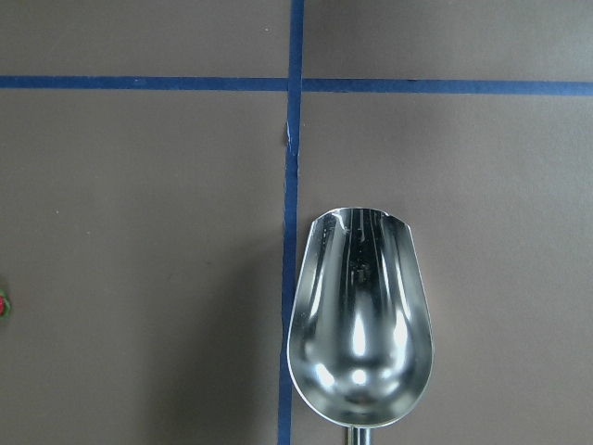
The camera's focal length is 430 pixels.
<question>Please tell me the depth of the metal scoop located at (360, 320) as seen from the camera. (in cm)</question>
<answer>30.2 cm</answer>
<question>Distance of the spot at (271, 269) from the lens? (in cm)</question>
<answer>33.3 cm</answer>
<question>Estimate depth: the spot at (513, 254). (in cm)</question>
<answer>32.6 cm</answer>
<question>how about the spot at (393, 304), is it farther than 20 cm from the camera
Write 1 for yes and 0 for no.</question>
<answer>1</answer>
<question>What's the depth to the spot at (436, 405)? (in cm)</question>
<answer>32.9 cm</answer>
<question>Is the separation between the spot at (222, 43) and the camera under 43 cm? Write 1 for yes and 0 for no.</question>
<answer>1</answer>
